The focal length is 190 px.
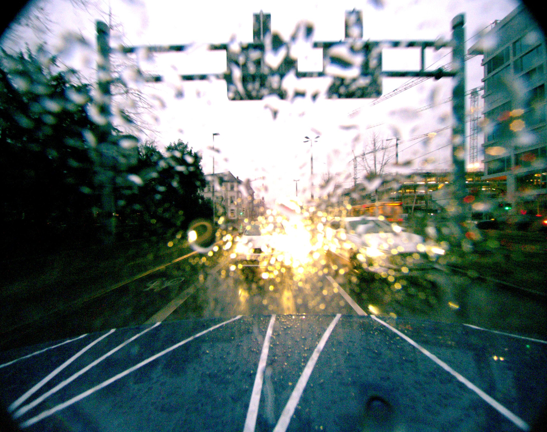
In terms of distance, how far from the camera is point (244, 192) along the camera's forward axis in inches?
2717

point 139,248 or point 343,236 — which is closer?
point 343,236

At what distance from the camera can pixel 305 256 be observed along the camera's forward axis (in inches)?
306

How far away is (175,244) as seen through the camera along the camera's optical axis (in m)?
8.99

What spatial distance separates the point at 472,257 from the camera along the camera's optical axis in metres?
5.37

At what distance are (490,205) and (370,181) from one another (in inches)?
2597

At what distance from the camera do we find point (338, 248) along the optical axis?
239 inches

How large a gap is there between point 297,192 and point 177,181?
45937mm

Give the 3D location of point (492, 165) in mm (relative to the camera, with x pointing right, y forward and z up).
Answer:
(39918, 35199, 9648)

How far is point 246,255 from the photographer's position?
5.44 meters

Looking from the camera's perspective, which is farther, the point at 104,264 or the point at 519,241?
the point at 519,241

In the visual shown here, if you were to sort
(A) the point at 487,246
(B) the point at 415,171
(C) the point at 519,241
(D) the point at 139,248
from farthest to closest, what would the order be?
1. (B) the point at 415,171
2. (C) the point at 519,241
3. (A) the point at 487,246
4. (D) the point at 139,248

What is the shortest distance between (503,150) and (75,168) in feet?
184

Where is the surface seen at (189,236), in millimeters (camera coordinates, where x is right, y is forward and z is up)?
(-4647, 10509, -1019)

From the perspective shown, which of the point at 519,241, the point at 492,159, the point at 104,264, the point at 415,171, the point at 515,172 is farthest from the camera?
the point at 415,171

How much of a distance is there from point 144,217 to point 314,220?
2110 centimetres

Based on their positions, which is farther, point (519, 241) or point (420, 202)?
point (420, 202)

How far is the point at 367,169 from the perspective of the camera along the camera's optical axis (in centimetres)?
1142

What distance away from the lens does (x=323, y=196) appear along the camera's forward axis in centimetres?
2216

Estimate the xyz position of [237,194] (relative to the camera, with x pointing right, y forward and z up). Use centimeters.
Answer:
(-1107, 5682, 698)

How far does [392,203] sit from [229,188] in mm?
43861

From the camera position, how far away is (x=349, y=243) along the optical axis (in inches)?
217

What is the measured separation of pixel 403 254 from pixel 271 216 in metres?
23.7
